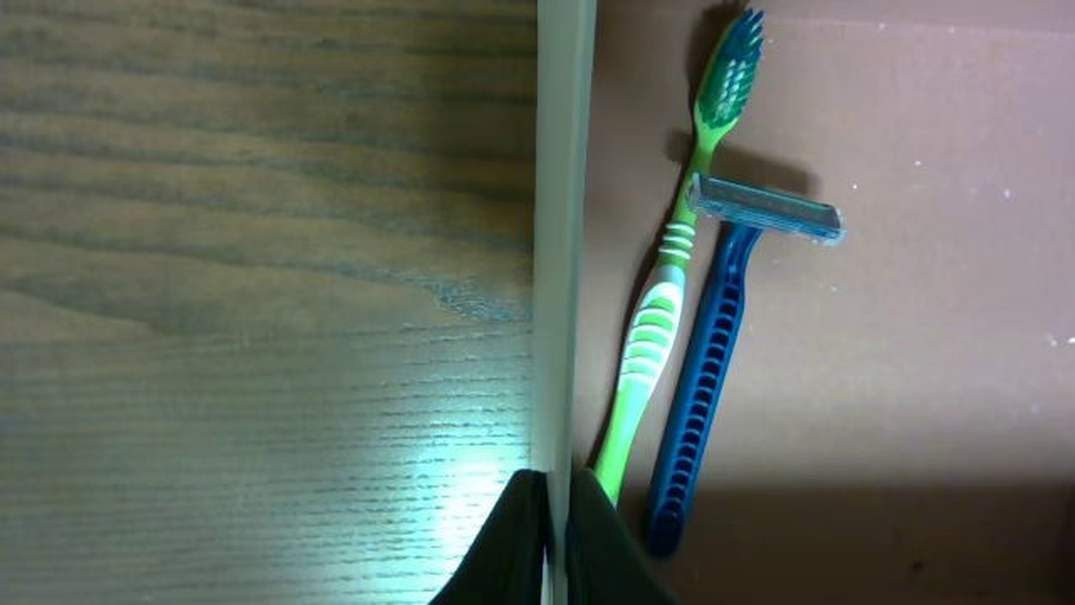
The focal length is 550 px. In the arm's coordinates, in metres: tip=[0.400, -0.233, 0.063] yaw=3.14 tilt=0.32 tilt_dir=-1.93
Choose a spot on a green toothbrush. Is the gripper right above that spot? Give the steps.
Green toothbrush: at (733, 61)
Where the gripper would land: (510, 380)
Offset right in the picture: about 0.056 m
Offset up in the picture: about 0.089 m
Picture right, in the arm's axes = (cos(yaw), sin(yaw)) = (cos(3.14), sin(3.14)) = (-1.000, 0.002)
Picture up, in the arm's axes = (-sin(yaw), cos(yaw)) = (-0.002, -1.000)
Move = offset right * picture right + offset up * picture up = 0.056 * (-1.000, 0.002) + 0.089 * (-0.002, -1.000) = (-0.056, -0.089) m
New position = tip + move = (0.400, -0.233) + (-0.056, -0.089) = (0.344, -0.322) m
Length of the move = sqrt((-0.056)^2 + (-0.089)^2) = 0.105 m
Lined up (within 0.02 m)? 0.105 >= 0.02, so no
